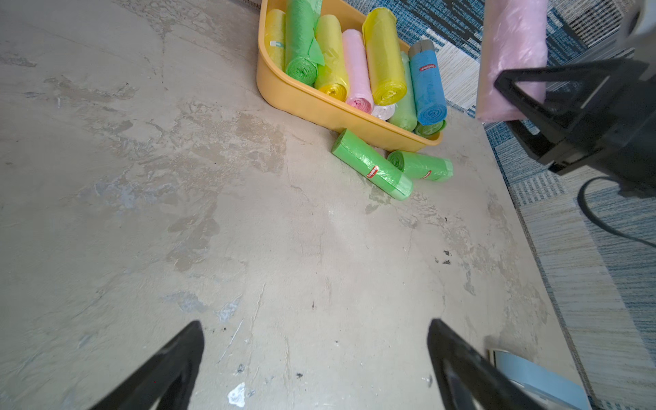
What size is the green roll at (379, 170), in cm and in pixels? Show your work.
Physical size: about 14.6 cm
Edge pixels: (337, 139), (411, 193)
Size in the image = sqrt((411 - 337)^2 + (193 - 139)^2) = 92 px
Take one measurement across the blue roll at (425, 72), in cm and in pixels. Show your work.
Physical size: about 14.8 cm
Edge pixels: (421, 40), (433, 124)
Size in the image = sqrt((433 - 421)^2 + (124 - 40)^2) = 85 px
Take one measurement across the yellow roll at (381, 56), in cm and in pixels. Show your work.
Physical size: about 4.7 cm
Edge pixels: (367, 59), (400, 53)
Size in the image = sqrt((400 - 367)^2 + (59 - 53)^2) = 34 px
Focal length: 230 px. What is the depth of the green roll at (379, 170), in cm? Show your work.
Distance from the camera = focal length * physical size / size in the image = 230 * 14.6 / 92 = 36.5 cm
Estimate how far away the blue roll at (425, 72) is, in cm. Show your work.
Distance from the camera = focal length * physical size / size in the image = 230 * 14.8 / 85 = 40.0 cm
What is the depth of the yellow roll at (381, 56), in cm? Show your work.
Distance from the camera = focal length * physical size / size in the image = 230 * 4.7 / 34 = 31.8 cm
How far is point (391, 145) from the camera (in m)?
0.403
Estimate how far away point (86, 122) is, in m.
0.227
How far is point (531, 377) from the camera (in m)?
0.338
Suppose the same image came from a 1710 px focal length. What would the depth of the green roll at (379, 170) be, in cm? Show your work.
Distance from the camera = focal length * physical size / size in the image = 1710 * 14.6 / 92 = 271.4 cm
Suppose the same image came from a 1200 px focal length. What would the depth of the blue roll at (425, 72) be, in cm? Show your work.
Distance from the camera = focal length * physical size / size in the image = 1200 * 14.8 / 85 = 208.9 cm
